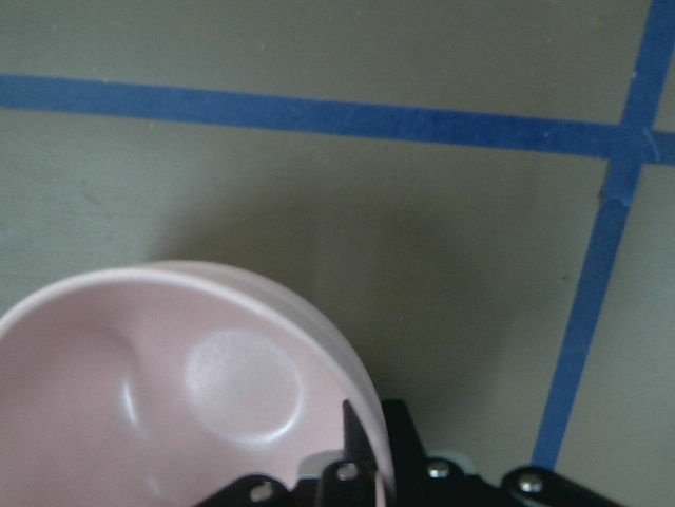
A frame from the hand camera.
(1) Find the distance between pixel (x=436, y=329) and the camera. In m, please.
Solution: Approximately 0.170 m.
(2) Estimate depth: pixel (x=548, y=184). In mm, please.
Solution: Approximately 152 mm.
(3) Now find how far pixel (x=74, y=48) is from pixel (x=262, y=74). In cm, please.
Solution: Approximately 5.6 cm.
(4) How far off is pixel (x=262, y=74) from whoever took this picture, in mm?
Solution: Approximately 144 mm.
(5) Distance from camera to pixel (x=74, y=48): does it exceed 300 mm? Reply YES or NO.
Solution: NO.
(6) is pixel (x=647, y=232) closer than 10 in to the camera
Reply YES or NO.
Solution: YES.
